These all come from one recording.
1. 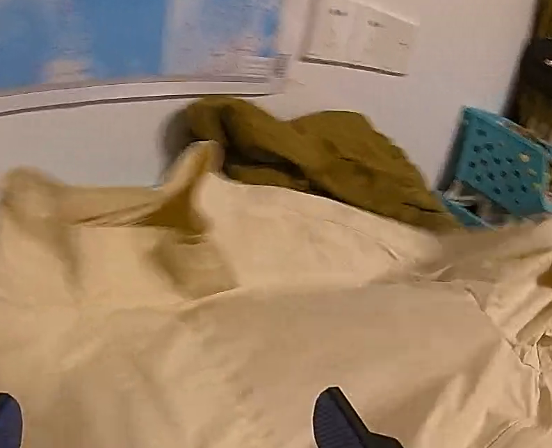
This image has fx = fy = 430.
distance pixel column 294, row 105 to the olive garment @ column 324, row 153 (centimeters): 9.0
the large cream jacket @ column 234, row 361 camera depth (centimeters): 27.6
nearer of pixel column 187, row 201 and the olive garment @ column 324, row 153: pixel column 187, row 201
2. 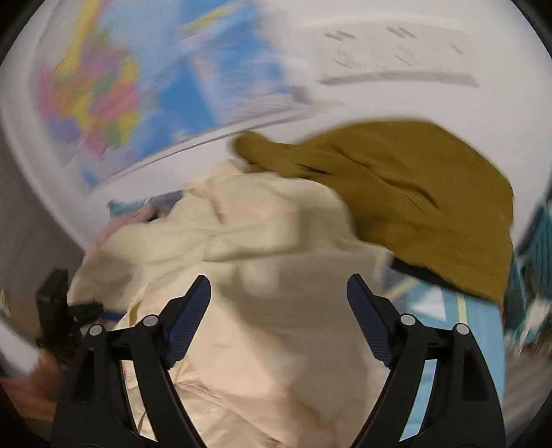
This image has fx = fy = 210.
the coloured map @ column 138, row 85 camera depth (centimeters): 25.3
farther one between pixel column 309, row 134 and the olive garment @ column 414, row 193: pixel column 309, row 134
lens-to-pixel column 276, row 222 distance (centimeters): 29.0
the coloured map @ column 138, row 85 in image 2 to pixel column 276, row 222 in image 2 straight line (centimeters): 33.9
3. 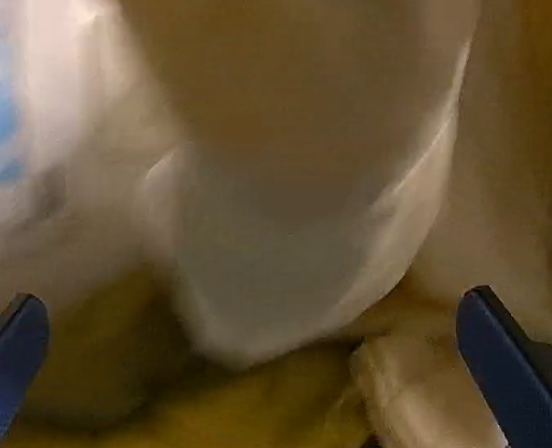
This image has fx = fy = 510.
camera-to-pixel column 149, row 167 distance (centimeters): 35.0
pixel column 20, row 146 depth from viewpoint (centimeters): 28.0
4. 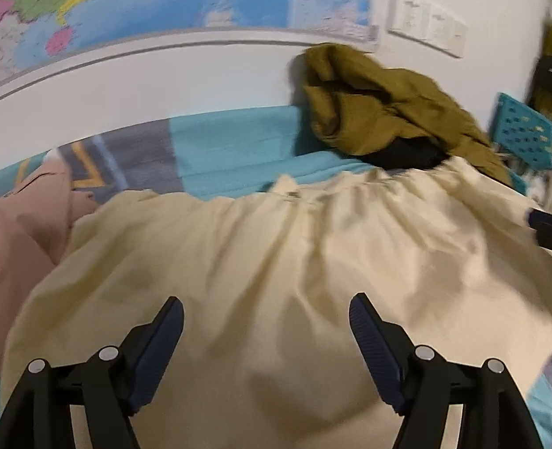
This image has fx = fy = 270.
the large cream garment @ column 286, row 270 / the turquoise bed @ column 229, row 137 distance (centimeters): 23.9
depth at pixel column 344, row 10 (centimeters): 28.4
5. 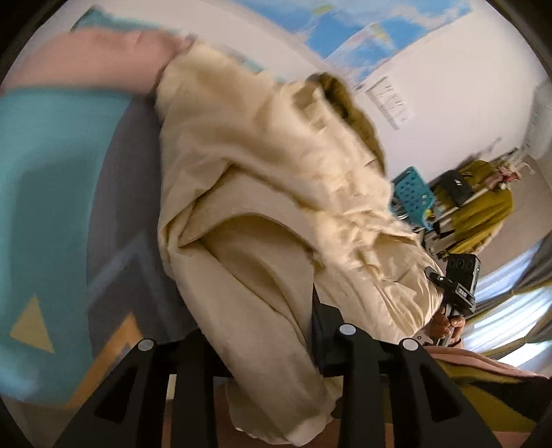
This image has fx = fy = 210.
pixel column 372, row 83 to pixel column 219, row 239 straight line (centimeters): 64.5
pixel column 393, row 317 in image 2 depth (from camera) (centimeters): 7.3
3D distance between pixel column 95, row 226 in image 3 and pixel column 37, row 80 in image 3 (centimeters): 10.8
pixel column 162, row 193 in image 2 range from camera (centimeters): 50.7
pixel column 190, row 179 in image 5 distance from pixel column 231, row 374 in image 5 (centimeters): 9.6
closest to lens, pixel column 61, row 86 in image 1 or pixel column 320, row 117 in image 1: pixel column 61, row 86 in image 1
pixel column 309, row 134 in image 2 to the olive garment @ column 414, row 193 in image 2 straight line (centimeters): 17.3
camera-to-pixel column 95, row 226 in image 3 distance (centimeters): 33.2
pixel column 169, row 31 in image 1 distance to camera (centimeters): 34.4
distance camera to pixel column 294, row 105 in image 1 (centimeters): 50.9
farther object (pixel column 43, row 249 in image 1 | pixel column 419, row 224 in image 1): pixel column 419, row 224 in image 1
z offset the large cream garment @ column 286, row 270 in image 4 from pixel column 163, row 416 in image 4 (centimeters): 6.2
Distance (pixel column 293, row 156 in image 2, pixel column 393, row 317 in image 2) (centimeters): 24.8
